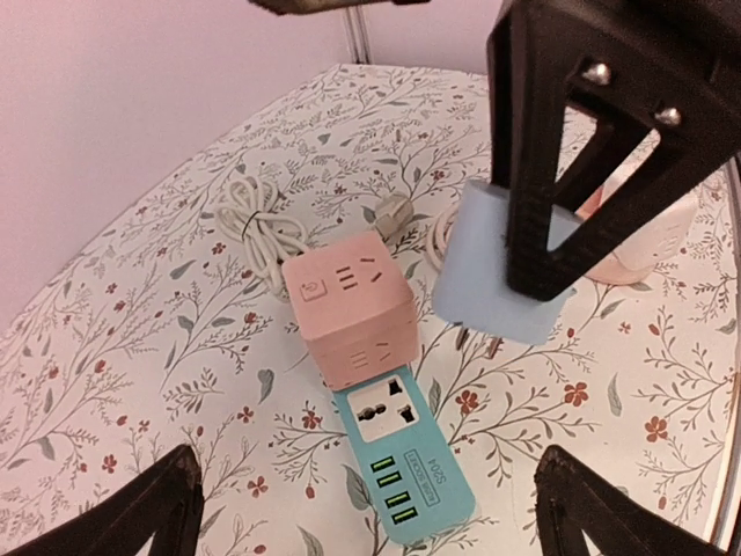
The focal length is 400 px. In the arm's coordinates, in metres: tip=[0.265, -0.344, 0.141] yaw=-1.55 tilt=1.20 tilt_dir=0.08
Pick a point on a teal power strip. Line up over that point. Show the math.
Teal power strip: pixel (418, 487)
Going straight down, the gripper lands at: (405, 524)
Offset right in the picture ≈ 0.007 m
Offset up in the picture ≈ 0.020 m
Picture right, in the arm's axes = (cos(yaw), sin(yaw)) = (cos(-1.55), sin(-1.55)) = (0.021, -1.000)
Picture up, in the arm's axes = (-sin(yaw), cos(yaw)) = (1.000, 0.021)
Move = offset right × picture right + offset up × picture up = 0.007 × (0.021, -1.000) + 0.020 × (1.000, 0.021) = (0.020, -0.007) m
New position = tip + move = (0.265, -0.344) + (0.020, -0.007) = (0.285, -0.351) m
Distance to move = √(0.020² + (-0.007)²) = 0.021 m
Already lined up (within 0.02 m)? 0.021 ≥ 0.02, so no
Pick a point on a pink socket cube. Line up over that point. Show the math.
Pink socket cube: pixel (351, 294)
Going straight down, the gripper lands at: (405, 524)
Offset right in the picture ≈ -0.016 m
Offset up in the picture ≈ 0.103 m
Picture right, in the arm's axes = (cos(yaw), sin(yaw)) = (cos(-1.55), sin(-1.55)) = (0.021, -1.000)
Picture up, in the arm's axes = (-sin(yaw), cos(yaw)) = (1.000, 0.021)
Move = offset right × picture right + offset up × picture up = -0.016 × (0.021, -1.000) + 0.103 × (1.000, 0.021) = (0.103, 0.018) m
New position = tip + move = (0.265, -0.344) + (0.103, 0.018) = (0.368, -0.326) m
Distance to move = √(0.103² + 0.018²) = 0.105 m
Already lined up (within 0.02 m)? 0.105 ≥ 0.02, so no
